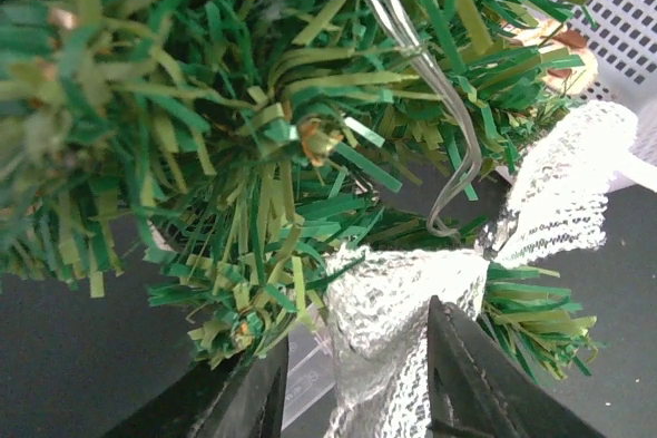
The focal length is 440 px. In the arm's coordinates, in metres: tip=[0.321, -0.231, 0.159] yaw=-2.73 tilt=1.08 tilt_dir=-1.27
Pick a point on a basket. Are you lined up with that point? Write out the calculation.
Basket: pixel (651, 39)
Where the gripper would land, going straight down: (360, 324)
Gap right in the picture ~ 0.282 m
Gap up in the picture ~ 0.297 m
Picture right, in the arm's axes = (cos(yaw), sin(yaw)) = (cos(-2.73), sin(-2.73)) = (-0.916, -0.400)
Picture up, in the arm's axes = (-sin(yaw), cos(yaw)) = (0.400, -0.916)
Move = gap right * picture right + gap up * picture up = 0.282 * (-0.916, -0.400) + 0.297 * (0.400, -0.916) = (-0.140, -0.385) m
Target = tip + move = (0.321, -0.231) + (-0.140, -0.385) = (0.181, -0.616) m
Distance to move = sqrt((-0.140)**2 + (-0.385)**2) = 0.410 m
Lined up (within 0.02 m)? 0.410 >= 0.02, so no
